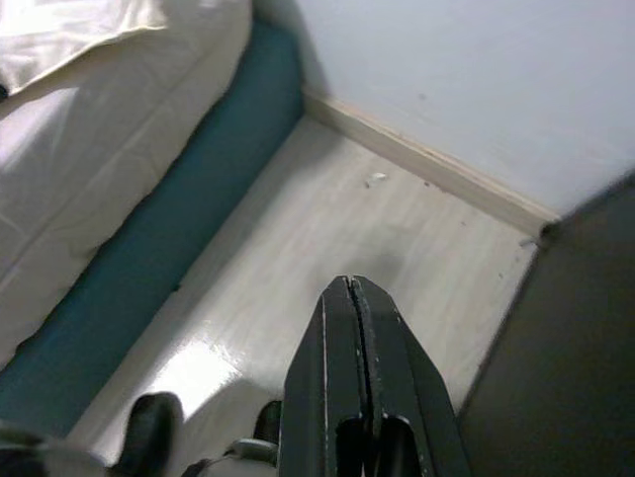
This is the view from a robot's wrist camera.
what is distance of the point at (559, 19) to the camera
a) 659 millimetres
b) 378 millimetres
b)

How far would I have to move to get from the point at (62, 210) to the point at (559, 19) in a straight line?
a) 355 millimetres
b) 1133 millimetres
c) 770 millimetres
d) 523 millimetres
d)

Under 340 millimetres from the camera, the point at (62, 210)?
a) Yes
b) No
b)

in the picture how much farther away the point at (455, 92) is than the point at (386, 311)
a) 2876 millimetres
b) 1550 millimetres
c) 835 millimetres
d) 450 millimetres
d)

